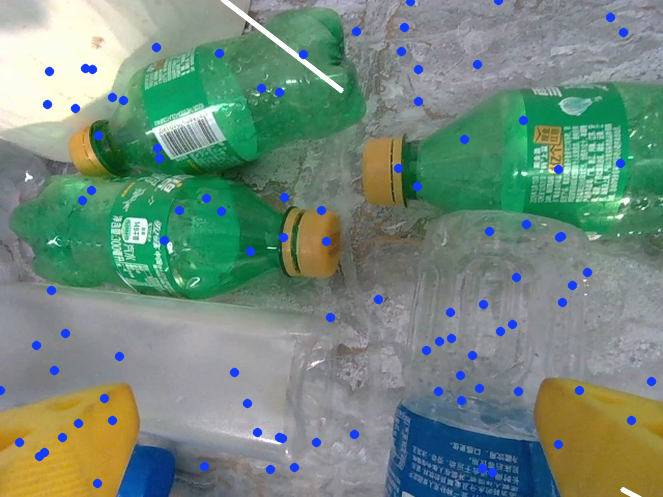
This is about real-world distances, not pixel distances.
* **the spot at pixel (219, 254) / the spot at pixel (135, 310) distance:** 43 millimetres
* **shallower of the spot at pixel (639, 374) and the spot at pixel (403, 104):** the spot at pixel (639, 374)
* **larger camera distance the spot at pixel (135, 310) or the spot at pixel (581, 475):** the spot at pixel (135, 310)
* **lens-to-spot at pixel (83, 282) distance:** 192 millimetres
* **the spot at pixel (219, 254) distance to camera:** 171 millimetres
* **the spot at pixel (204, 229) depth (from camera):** 169 millimetres
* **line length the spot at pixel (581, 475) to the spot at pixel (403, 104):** 191 millimetres
